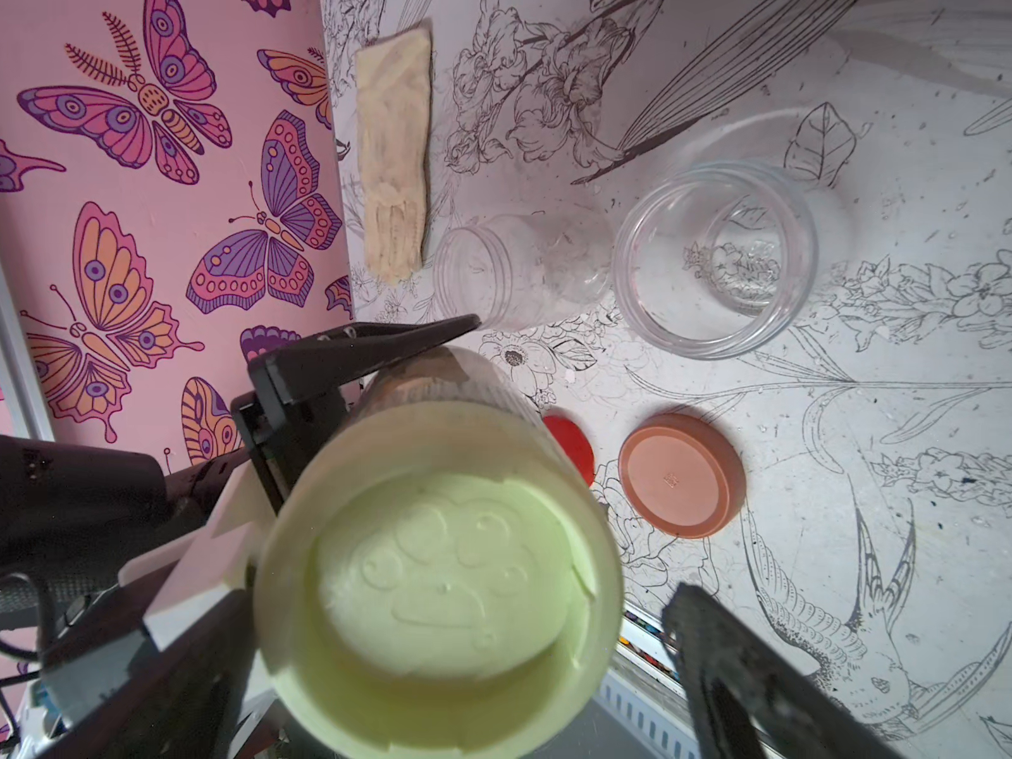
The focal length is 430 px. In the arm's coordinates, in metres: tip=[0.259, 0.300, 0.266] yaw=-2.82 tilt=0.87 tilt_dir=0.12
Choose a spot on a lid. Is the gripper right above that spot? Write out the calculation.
Lid: pixel (443, 579)
Where the gripper would land: (464, 615)
Offset right in the image ≈ -0.001 m
Offset up in the image ≈ 0.012 m
Image right, in the arm's axes = (cos(yaw), sin(yaw)) = (cos(-2.82), sin(-2.82)) = (-0.949, -0.316)
Image up, in the arm's axes = (-sin(yaw), cos(yaw)) = (0.316, -0.949)
Move = offset right × image right + offset up × image up = -0.001 × (-0.949, -0.316) + 0.012 × (0.316, -0.949) = (0.005, -0.011) m
New position = tip + move = (0.259, 0.300) + (0.005, -0.011) = (0.264, 0.289) m
Distance to move = √(0.005² + (-0.011)²) = 0.012 m
Lined up (within 0.02 m)? 0.012 < 0.02, so yes
